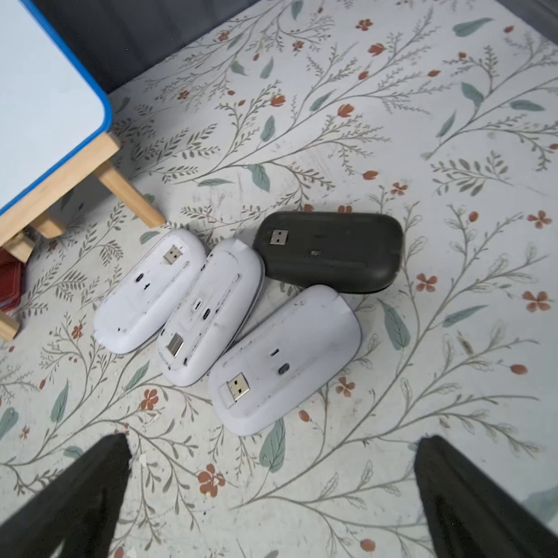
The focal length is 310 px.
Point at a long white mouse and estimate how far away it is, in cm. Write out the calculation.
Position in the image: (302, 345)
Edges: (217, 415), (349, 307)
Span in pixels = √((349 - 217)² + (415 - 307)²) = 171 px
Real span ≈ 11.0 cm
Depth = focal length · real span / span in pixels = 310 · 11.0 / 171 = 19.9 cm
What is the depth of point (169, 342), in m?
0.240
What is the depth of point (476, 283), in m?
0.212
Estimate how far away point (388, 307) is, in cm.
22.4
